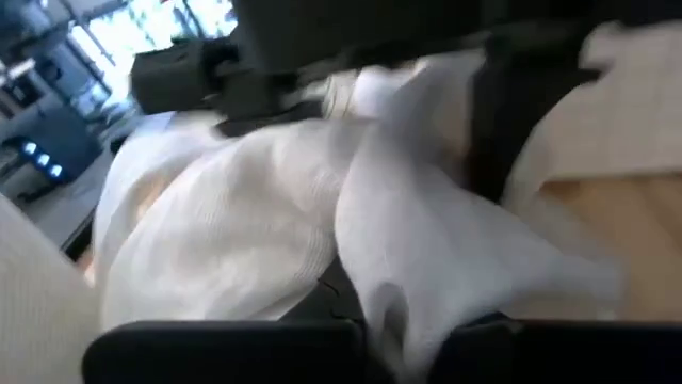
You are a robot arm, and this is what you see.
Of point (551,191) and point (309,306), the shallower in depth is point (309,306).
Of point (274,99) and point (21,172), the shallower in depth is point (274,99).
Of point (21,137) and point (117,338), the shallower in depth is point (117,338).
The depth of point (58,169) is 2.904 m.
